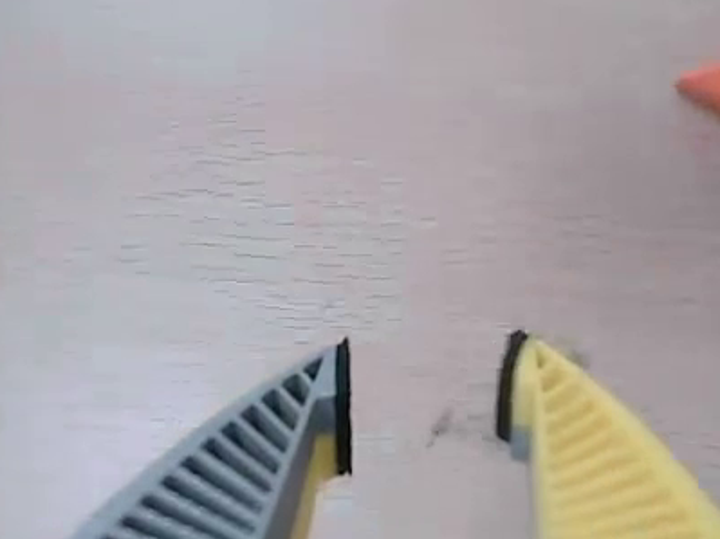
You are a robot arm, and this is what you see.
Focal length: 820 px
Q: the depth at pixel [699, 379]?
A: ~188 mm
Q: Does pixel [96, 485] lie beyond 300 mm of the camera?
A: no
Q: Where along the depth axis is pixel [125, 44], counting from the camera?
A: ~198 mm
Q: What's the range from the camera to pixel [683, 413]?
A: ~189 mm
